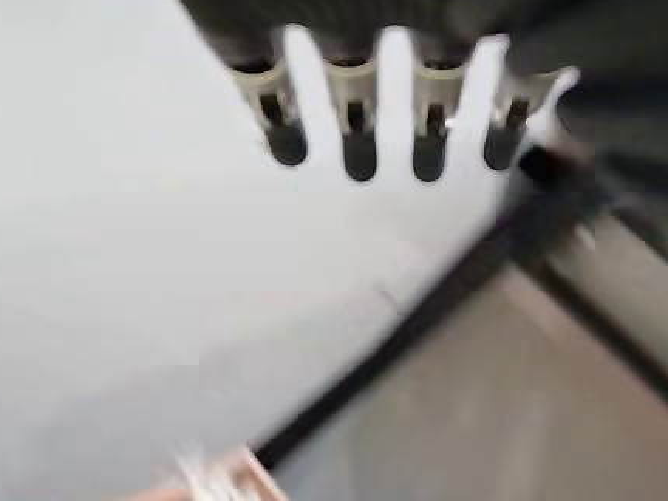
Operator: Okay, point (102, 452) versus point (538, 20): which one's closer to the camera?
Robot: point (538, 20)
Operator: Guess how far point (452, 30) is from the lens.
Robot: 3.3 inches
Operator: Distance from point (31, 240) to point (538, 20)?
Robot: 26.2 inches
Operator: How far from the camera would you say point (31, 240) is?
Robot: 24.2 inches
Operator: What's the z-distance of point (98, 303) from the camera?
Robot: 23.8 inches
